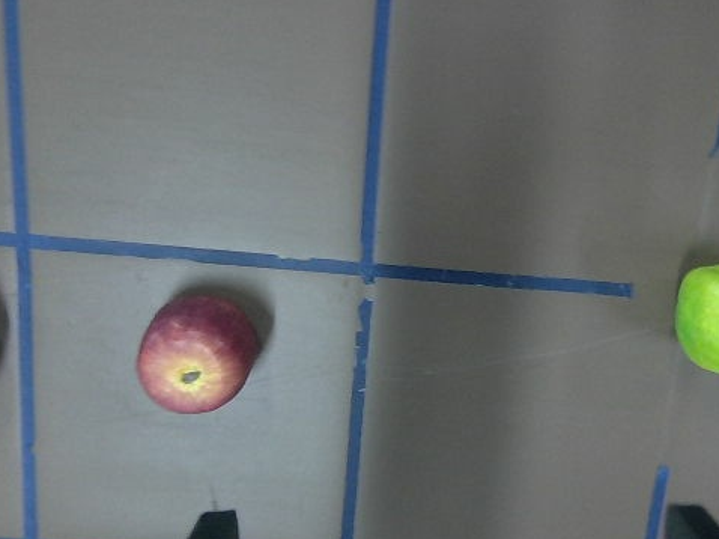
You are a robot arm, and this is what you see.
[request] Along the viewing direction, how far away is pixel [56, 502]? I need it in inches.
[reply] 21.2 inches.
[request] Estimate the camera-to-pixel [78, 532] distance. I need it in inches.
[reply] 21.4 inches.
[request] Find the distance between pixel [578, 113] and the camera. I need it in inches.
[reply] 18.7 inches.
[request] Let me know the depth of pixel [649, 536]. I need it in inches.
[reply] 21.3 inches.
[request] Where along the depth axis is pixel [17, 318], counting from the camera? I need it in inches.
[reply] 20.1 inches.
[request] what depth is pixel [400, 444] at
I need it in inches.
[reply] 20.8 inches.
